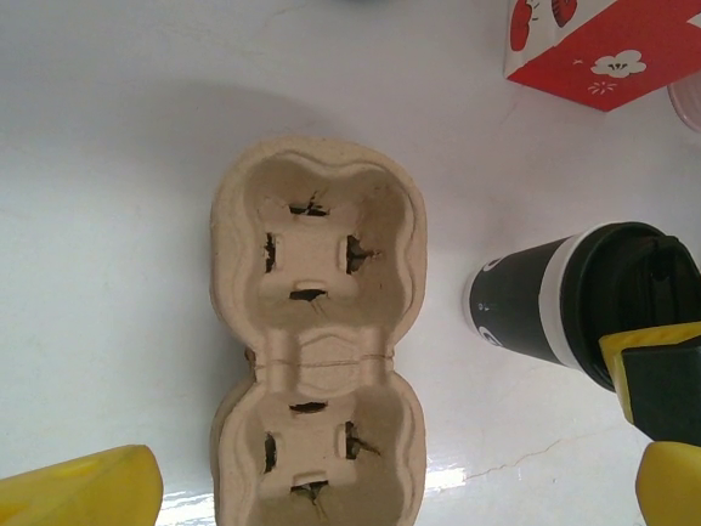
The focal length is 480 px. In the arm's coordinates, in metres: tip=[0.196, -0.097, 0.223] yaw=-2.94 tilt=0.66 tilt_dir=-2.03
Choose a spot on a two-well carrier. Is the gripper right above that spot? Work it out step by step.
Two-well carrier: pixel (318, 352)
Going straight down, the gripper lands at: (265, 383)
Offset right in the picture ~ 0.024 m
Offset up in the picture ~ 0.013 m
Picture right, in the arm's axes = (cos(yaw), sin(yaw)) = (cos(-2.94), sin(-2.94)) = (-0.980, -0.200)
Picture up, in the arm's axes = (-sin(yaw), cos(yaw)) = (0.200, -0.980)
Move = offset right * picture right + offset up * picture up = 0.024 * (-0.980, -0.200) + 0.013 * (0.200, -0.980) = (-0.021, -0.018) m
Target = tip + move = (0.196, -0.097) + (-0.021, -0.018) = (0.175, -0.115) m
Distance to move = sqrt((-0.021)**2 + (-0.018)**2) = 0.028 m
Lined up (within 0.02 m)? 0.028 >= 0.02, so no
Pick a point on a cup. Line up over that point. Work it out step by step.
Cup: pixel (535, 310)
Going straight down, the gripper lands at: (265, 383)
Offset right in the picture ~ 0.136 m
Offset up in the picture ~ 0.033 m
Picture right, in the arm's axes = (cos(yaw), sin(yaw)) = (cos(-2.94), sin(-2.94)) = (-0.980, -0.200)
Picture up, in the arm's axes = (-sin(yaw), cos(yaw)) = (0.200, -0.980)
Move = offset right * picture right + offset up * picture up = 0.136 * (-0.980, -0.200) + 0.033 * (0.200, -0.980) = (-0.127, -0.060) m
Target = tip + move = (0.196, -0.097) + (-0.127, -0.060) = (0.069, -0.157) m
Distance to move = sqrt((-0.127)**2 + (-0.060)**2) = 0.140 m
Lined up before the move (within 0.02 m)? 0.140 >= 0.02, so no
